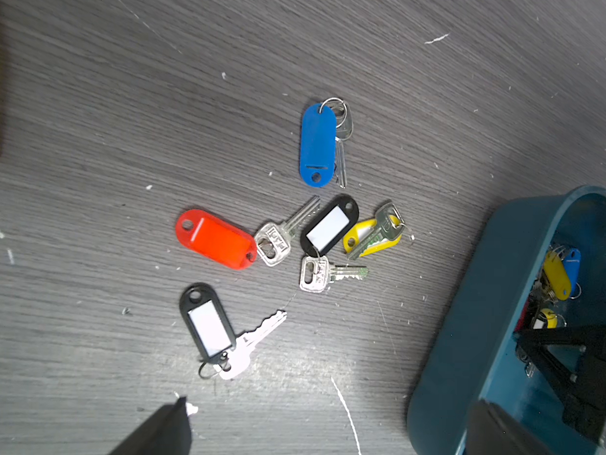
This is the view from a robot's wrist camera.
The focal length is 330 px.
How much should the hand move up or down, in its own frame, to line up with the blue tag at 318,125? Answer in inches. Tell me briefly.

Go 2.1in up.

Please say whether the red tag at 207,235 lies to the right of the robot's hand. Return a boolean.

false

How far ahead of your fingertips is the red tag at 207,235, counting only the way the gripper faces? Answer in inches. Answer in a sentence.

Ignoring sideways offset, the red tag at 207,235 is ahead of the fingertips along the tool axis by 4.4in.

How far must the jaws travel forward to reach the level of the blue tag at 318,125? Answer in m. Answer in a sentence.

Moving straight along its axis, the tool tip reaches the level of the blue tag at 318,125 after 0.154m.

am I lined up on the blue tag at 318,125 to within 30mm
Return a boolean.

false

